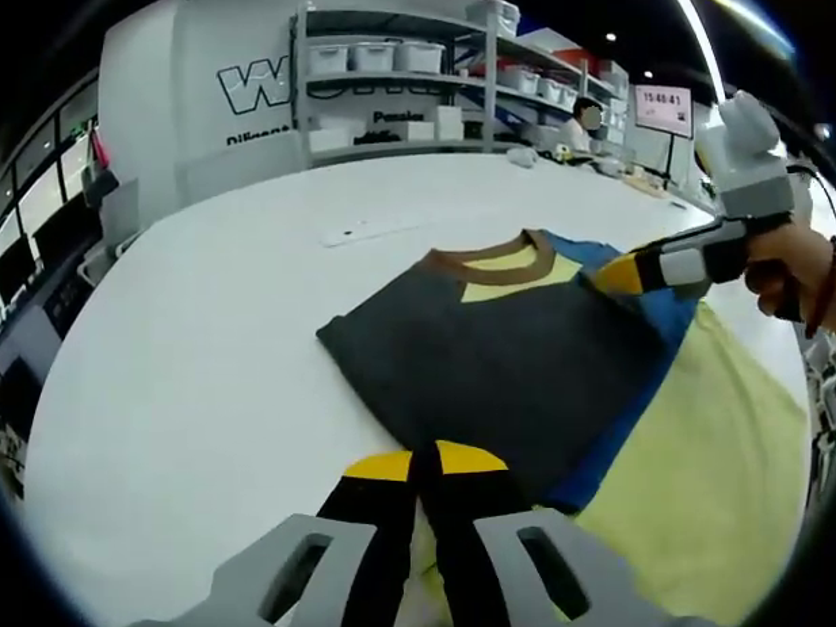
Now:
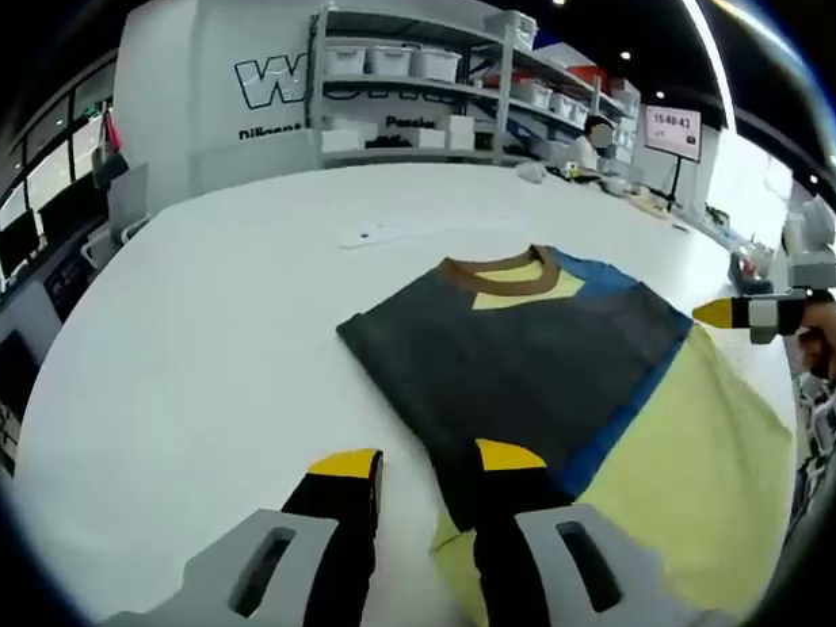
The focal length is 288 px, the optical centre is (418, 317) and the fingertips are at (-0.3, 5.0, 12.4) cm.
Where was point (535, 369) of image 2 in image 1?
[530, 363]
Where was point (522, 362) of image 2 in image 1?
[517, 354]
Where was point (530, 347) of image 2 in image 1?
[525, 337]
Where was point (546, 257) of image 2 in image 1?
[540, 242]
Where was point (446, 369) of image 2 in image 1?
[433, 366]
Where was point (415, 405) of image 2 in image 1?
[394, 407]
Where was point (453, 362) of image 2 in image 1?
[441, 359]
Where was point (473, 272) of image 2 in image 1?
[461, 263]
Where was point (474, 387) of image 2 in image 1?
[462, 388]
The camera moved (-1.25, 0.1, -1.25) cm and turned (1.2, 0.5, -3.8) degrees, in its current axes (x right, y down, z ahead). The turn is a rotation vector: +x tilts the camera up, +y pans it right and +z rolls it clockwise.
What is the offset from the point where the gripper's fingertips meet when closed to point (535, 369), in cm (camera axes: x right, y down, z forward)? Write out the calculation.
Match in image 1: (530, 363)
Lens distortion: too large to triangulate
Estimated depth ≈ 16.8 cm
Right of the camera ≈ 7.4 cm
Down from the camera ≈ 3.2 cm
Offset = (right, down, depth) - fingertips = (7.4, 3.2, 16.8) - (-0.3, 5.0, 12.4) = (7.7, -1.8, 4.4) cm
Between the fingers? no
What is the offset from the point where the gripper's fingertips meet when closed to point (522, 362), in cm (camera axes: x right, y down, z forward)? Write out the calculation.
Match in image 1: (517, 354)
Lens distortion: too large to triangulate
Estimated depth ≈ 17.3 cm
Right of the camera ≈ 6.6 cm
Down from the camera ≈ 2.8 cm
Offset = (right, down, depth) - fingertips = (6.6, 2.8, 17.3) - (-0.3, 5.0, 12.4) = (6.9, -2.2, 4.9) cm
Between the fingers? no
